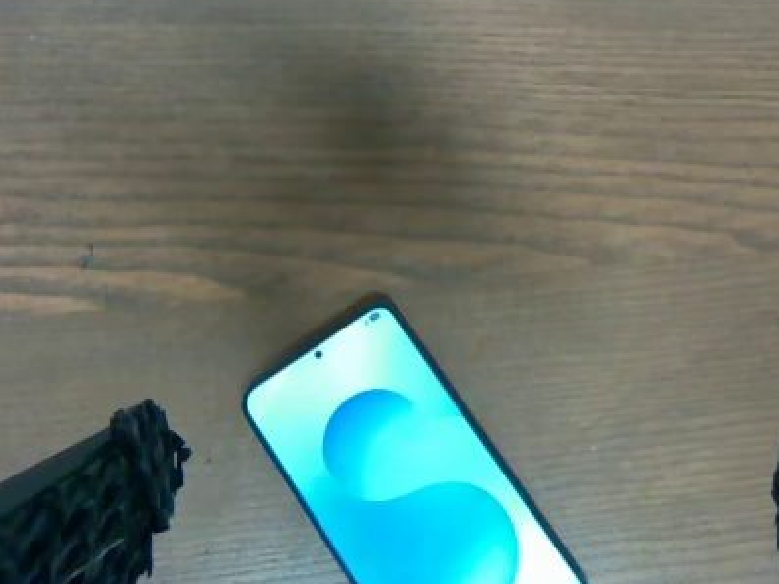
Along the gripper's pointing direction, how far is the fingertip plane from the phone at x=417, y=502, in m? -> 0.115 m
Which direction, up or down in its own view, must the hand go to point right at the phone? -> down
